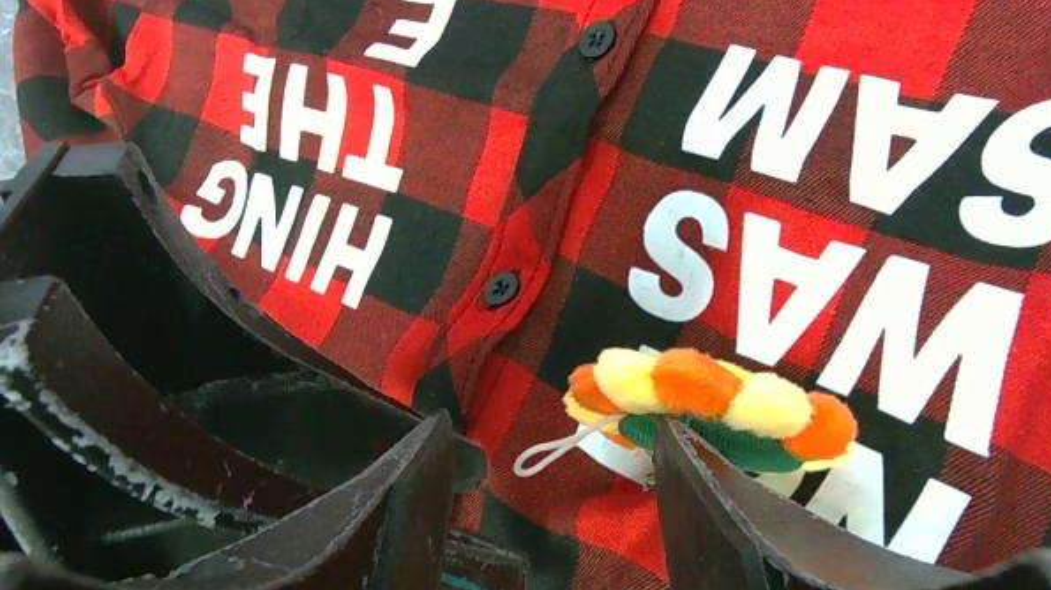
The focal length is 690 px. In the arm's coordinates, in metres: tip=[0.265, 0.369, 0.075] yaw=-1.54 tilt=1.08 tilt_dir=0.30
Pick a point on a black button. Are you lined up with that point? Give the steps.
Black button: pixel (597, 37)
Where the gripper would land, going straight down: (627, 437)
Error right in the picture ≈ -0.008 m
Error up in the picture ≈ 0.121 m
Picture right, in the arm's axes = (cos(yaw), sin(yaw)) = (cos(-1.54), sin(-1.54)) = (0.031, -1.000)
Picture up, in the arm's axes = (-sin(yaw), cos(yaw)) = (1.000, 0.031)
Move = error right * picture right + error up * picture up = -0.008 * (0.031, -1.000) + 0.121 * (1.000, 0.031) = (0.121, 0.012) m
Target = tip + move = (0.265, 0.369) + (0.121, 0.012) = (0.386, 0.381) m
Length of the move = sqrt(0.121^2 + 0.012^2) = 0.122 m
Lined up (within 0.02 m)? 0.122 >= 0.02, so no
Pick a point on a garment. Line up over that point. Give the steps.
Garment: pixel (838, 161)
Where the gripper would land, going straight down: (627, 437)
Error right in the picture ≈ 0.057 m
Error up in the picture ≈ 0.068 m
Picture right, in the arm's axes = (cos(yaw), sin(yaw)) = (cos(-1.54), sin(-1.54)) = (0.031, -1.000)
Picture up, in the arm's axes = (-sin(yaw), cos(yaw)) = (1.000, 0.031)
Move = error right * picture right + error up * picture up = 0.057 * (0.031, -1.000) + 0.068 * (1.000, 0.031) = (0.070, -0.055) m
Target = tip + move = (0.265, 0.369) + (0.070, -0.055) = (0.335, 0.314) m
Length of the move = sqrt(0.070^2 + (-0.055)^2) = 0.089 m
Lined up before the move (within 0.02 m)? 0.089 >= 0.02, so no
